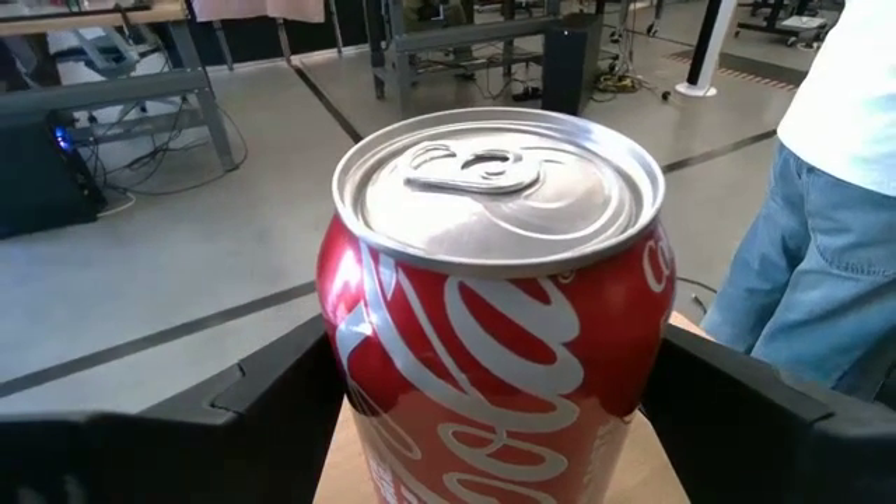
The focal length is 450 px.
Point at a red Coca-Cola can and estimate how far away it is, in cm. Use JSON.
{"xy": [499, 322], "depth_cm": 6.6}
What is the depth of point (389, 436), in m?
0.080
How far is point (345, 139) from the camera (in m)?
2.828
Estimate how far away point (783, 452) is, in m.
0.062
